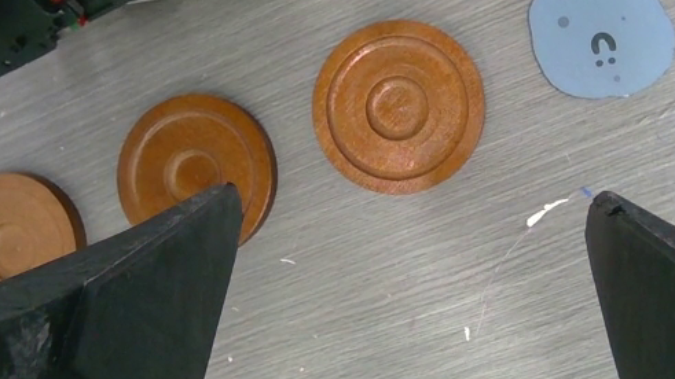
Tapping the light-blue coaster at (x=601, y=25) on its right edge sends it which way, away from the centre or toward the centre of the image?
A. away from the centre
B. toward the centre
B

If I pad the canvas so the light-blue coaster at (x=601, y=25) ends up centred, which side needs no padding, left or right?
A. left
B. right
A

